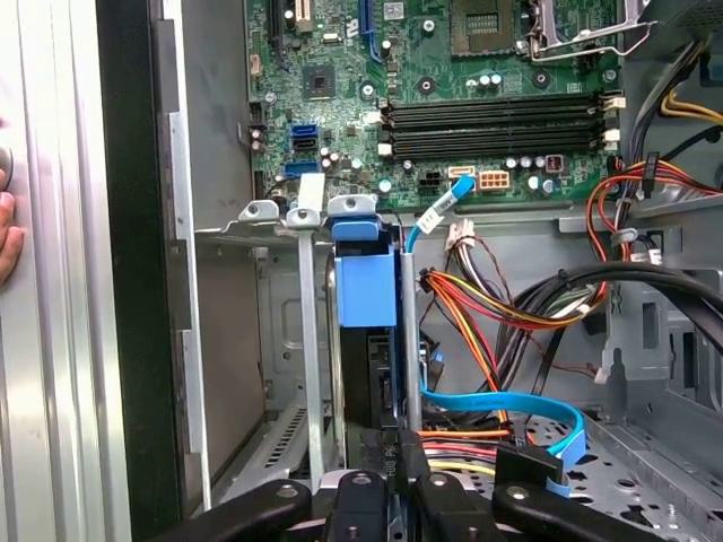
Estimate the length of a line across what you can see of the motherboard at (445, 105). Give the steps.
Physical size: about 23.6 cm
Edges: (250, 105), (623, 105)
Size in the image = 623 - 250 = 373 px
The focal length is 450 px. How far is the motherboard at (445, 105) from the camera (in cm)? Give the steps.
Distance = focal length * physical size / size in the image = 450 * 23.6 / 373 = 28.5 cm
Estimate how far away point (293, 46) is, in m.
0.298
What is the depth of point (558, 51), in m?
0.286
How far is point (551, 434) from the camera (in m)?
0.286
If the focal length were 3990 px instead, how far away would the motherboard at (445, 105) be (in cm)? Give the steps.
Distance = focal length * physical size / size in the image = 3990 * 23.6 / 373 = 252.5 cm
